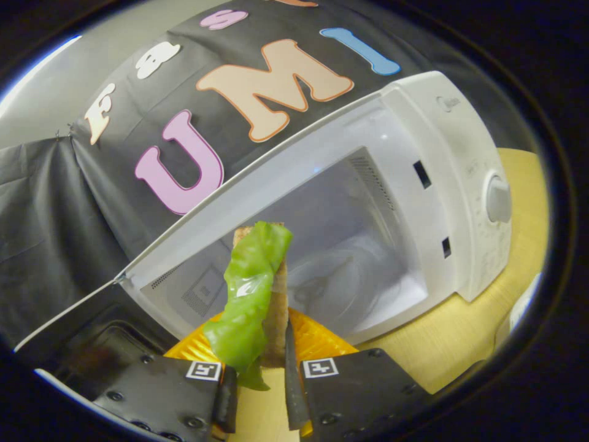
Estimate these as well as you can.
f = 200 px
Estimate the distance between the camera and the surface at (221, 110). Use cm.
41.0cm
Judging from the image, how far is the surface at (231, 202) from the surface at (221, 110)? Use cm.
45.1cm
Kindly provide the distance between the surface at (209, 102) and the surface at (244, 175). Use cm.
47.7cm
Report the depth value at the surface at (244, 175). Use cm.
11.5cm
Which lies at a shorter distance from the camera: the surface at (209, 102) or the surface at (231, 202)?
the surface at (231, 202)
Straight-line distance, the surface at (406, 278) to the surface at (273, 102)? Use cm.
48.8cm
